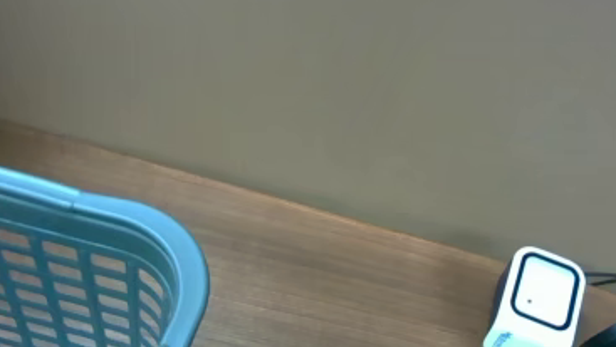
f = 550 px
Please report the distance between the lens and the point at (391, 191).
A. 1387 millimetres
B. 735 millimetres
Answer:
B. 735 millimetres
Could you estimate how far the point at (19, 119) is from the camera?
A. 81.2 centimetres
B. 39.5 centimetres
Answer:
A. 81.2 centimetres
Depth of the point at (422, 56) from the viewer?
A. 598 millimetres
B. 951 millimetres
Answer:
A. 598 millimetres
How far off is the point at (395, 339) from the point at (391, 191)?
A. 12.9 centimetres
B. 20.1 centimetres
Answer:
B. 20.1 centimetres
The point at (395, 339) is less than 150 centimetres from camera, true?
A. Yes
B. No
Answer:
A. Yes
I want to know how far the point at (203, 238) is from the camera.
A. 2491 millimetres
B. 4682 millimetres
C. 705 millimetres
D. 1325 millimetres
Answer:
C. 705 millimetres
